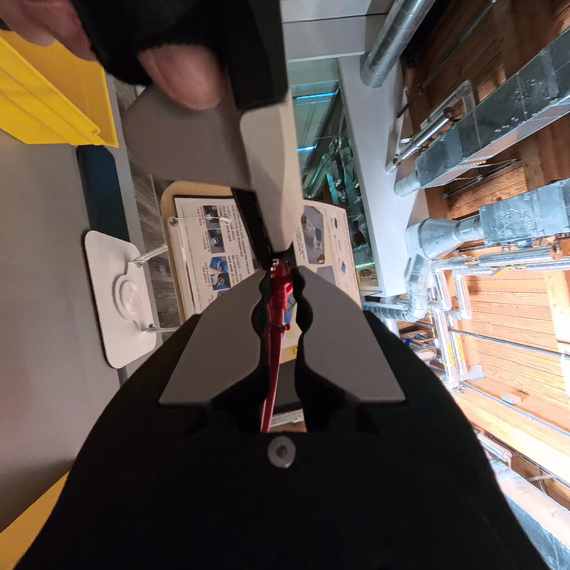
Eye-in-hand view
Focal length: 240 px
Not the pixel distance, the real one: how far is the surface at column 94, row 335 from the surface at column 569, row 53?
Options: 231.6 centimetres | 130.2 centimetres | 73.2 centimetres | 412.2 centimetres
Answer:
231.6 centimetres
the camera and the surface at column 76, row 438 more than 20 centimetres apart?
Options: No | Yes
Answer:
Yes
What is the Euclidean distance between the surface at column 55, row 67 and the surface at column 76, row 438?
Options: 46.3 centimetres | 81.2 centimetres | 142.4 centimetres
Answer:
46.3 centimetres
